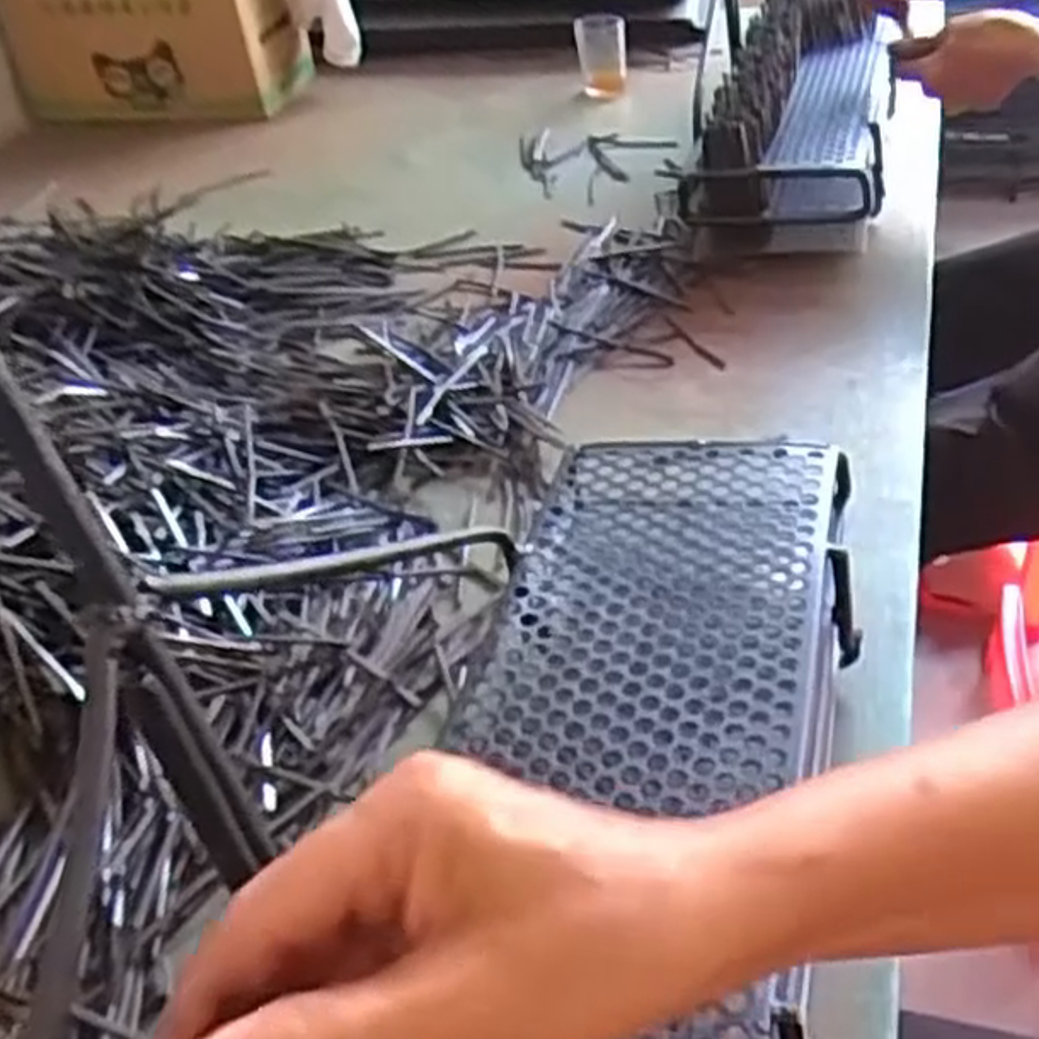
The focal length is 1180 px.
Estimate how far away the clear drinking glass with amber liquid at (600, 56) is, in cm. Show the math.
Edges: (600, 14), (603, 99)
True size: about 9.5 cm
Size in pixels = sqrt((603 - 600)^2 + (99 - 14)^2) = 85 px
Distance from the camera = focal length * true size / size in pixels = 1180 * 9.5 / 85 = 131.9 cm
